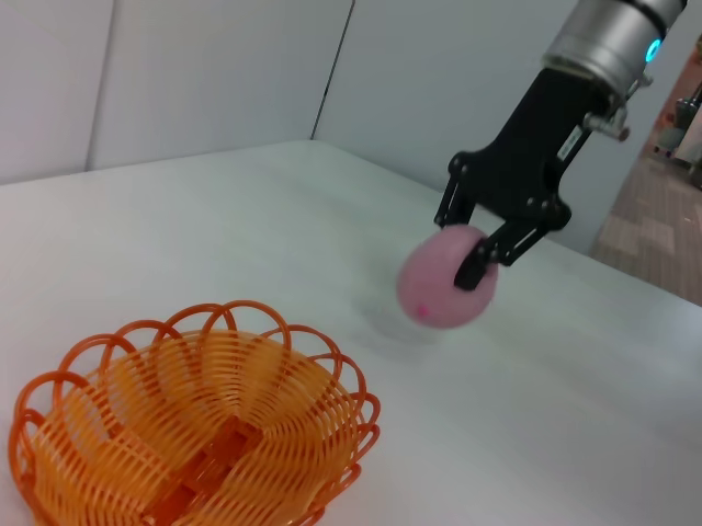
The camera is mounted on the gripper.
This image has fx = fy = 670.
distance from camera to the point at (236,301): 0.333 m
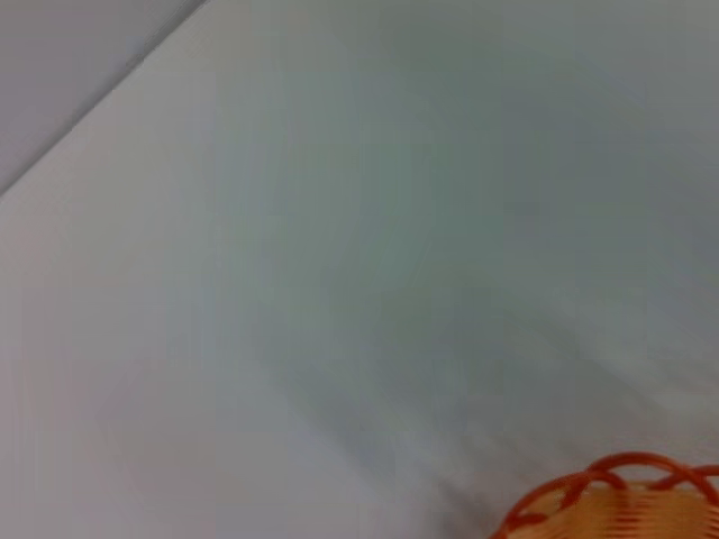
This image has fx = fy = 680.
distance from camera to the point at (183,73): 0.312 m
